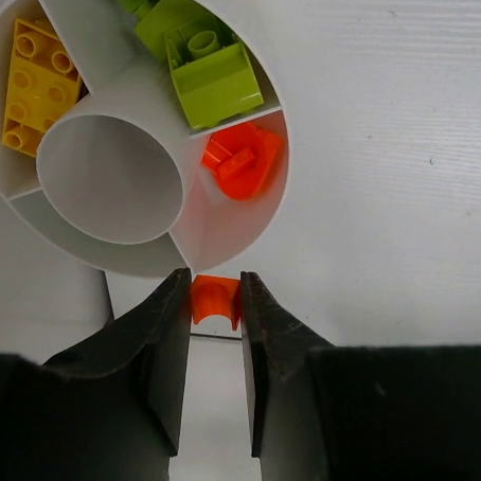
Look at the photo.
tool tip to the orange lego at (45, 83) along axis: 9cm
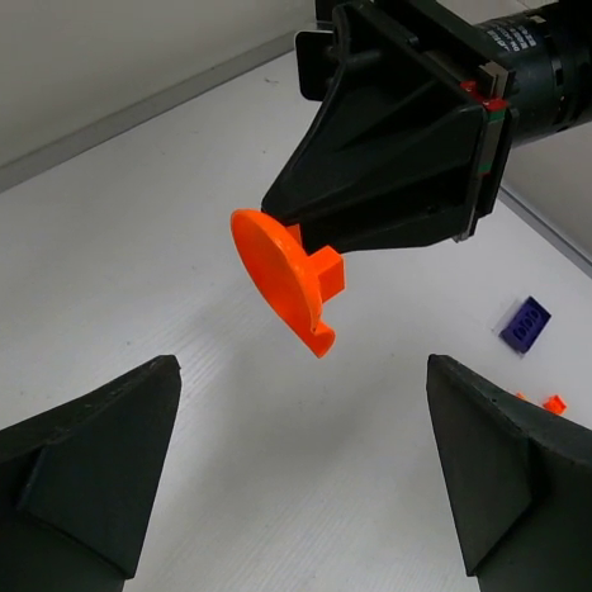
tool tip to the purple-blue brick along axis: 23cm
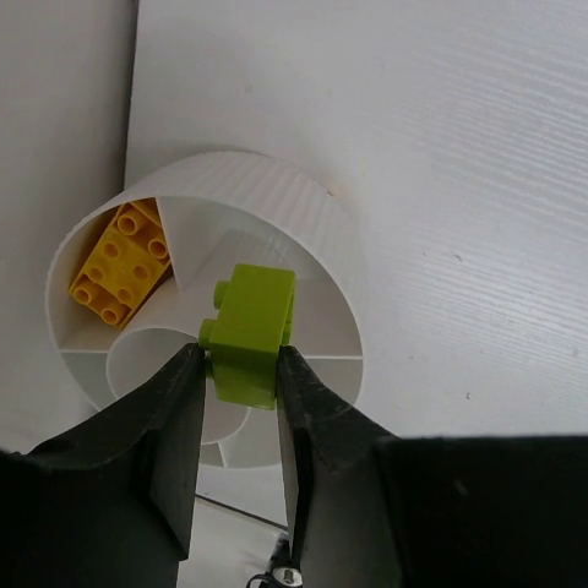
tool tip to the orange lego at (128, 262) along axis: 7cm
